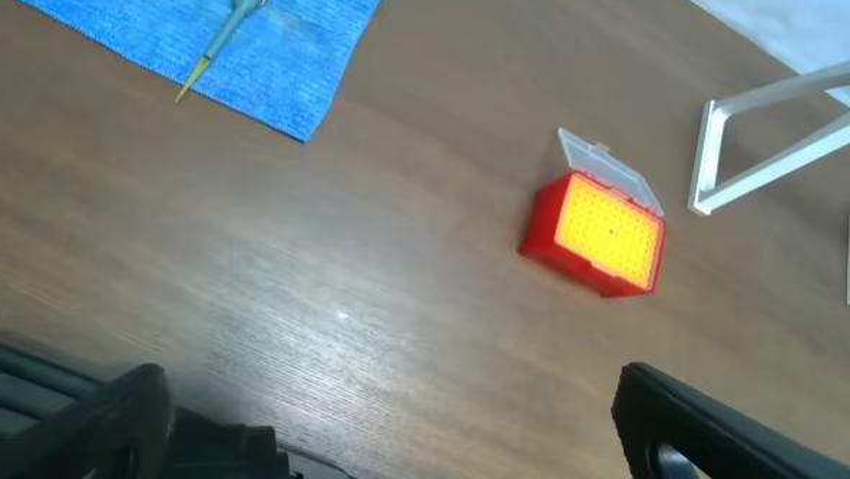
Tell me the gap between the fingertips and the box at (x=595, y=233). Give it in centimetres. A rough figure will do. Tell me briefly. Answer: Distance from the fingertips to the box at (x=595, y=233): 41 cm.
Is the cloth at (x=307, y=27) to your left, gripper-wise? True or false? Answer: true
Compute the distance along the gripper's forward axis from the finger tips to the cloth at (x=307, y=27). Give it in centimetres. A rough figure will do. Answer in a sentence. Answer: The cloth at (x=307, y=27) lies ahead of the gripper tips, along the gripper axis, by 43 cm.
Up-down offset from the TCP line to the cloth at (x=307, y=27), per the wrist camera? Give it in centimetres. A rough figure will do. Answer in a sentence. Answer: In the gripper's frame, the cloth at (x=307, y=27) sits relative to its pointing line, up or down, at 4 cm up.
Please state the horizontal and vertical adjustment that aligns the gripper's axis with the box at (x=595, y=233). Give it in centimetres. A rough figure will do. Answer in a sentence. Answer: To line the gripper up with the box at (x=595, y=233) in its own frame, it should move 19 cm right and 14 cm down.
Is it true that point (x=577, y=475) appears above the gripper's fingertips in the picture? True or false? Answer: False.
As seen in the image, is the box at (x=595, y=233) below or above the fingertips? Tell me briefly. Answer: The box at (x=595, y=233) appears above the fingertips in the image.
